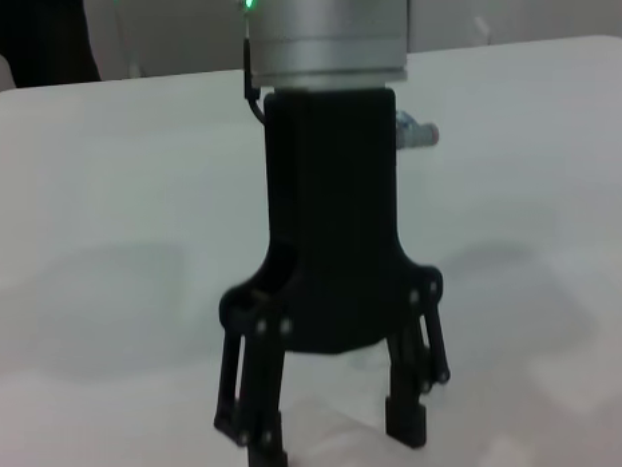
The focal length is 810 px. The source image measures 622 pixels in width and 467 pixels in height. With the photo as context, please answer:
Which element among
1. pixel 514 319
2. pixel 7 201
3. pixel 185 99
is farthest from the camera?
pixel 185 99

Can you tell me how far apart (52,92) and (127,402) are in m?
0.379

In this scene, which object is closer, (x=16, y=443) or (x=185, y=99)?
(x=16, y=443)

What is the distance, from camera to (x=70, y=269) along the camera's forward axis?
0.513 m

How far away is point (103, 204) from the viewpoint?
573mm

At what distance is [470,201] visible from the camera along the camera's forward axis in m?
0.572

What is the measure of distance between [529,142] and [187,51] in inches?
38.54

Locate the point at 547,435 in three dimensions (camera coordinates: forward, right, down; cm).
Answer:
(40.7, 11.8, 10.0)

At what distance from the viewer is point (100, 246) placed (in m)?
0.532

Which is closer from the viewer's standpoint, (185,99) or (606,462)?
(606,462)

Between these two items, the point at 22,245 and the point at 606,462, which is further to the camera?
the point at 22,245

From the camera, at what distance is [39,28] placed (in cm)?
121.0

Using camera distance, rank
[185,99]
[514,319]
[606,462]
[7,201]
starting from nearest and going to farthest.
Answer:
[606,462]
[514,319]
[7,201]
[185,99]

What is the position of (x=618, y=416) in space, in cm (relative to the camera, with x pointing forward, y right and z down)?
(41.6, 15.6, 9.3)

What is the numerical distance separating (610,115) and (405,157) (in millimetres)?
183

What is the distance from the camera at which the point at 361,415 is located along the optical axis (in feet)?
1.363

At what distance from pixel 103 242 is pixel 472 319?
9.60 inches

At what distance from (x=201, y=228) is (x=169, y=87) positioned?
0.721 feet

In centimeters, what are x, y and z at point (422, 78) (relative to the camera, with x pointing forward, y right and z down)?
(73.2, 10.0, -14.0)

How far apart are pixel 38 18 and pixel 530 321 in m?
0.971

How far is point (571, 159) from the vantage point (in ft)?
2.023

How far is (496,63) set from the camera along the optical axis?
75.5 centimetres

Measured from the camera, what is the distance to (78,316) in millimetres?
477
